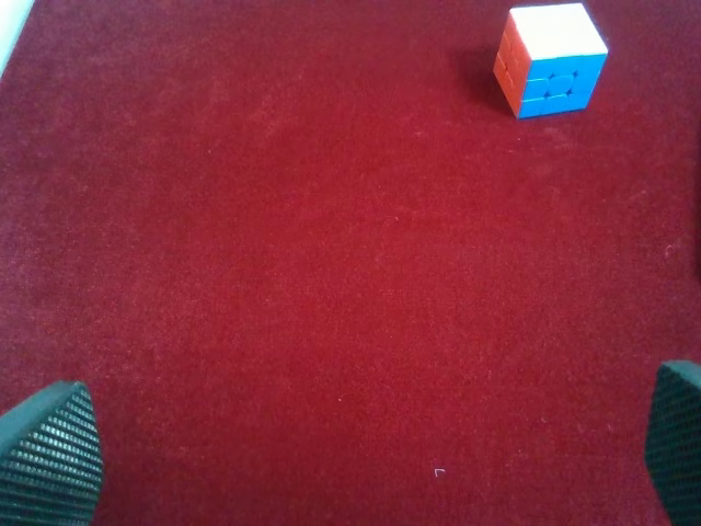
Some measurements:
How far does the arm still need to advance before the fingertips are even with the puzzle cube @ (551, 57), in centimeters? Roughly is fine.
That'd be 37 centimeters.
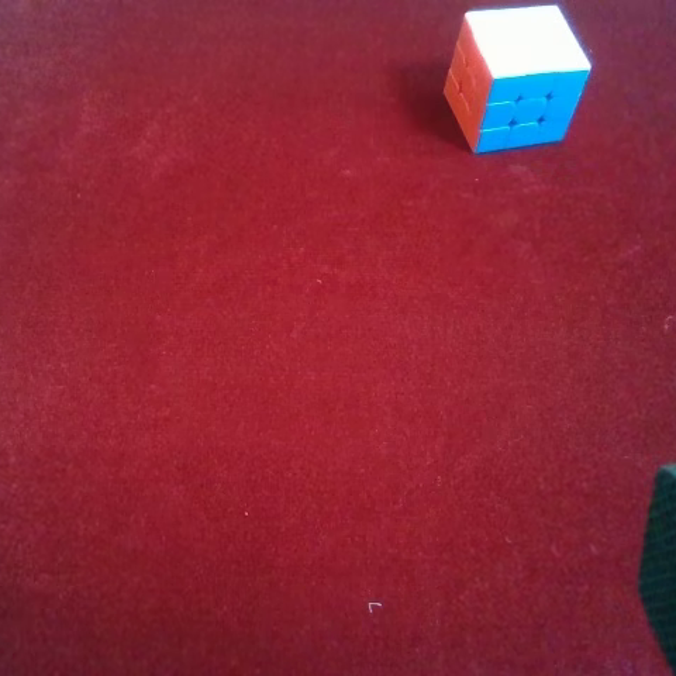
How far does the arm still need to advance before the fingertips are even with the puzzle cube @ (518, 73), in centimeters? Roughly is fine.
That'd be 37 centimeters.
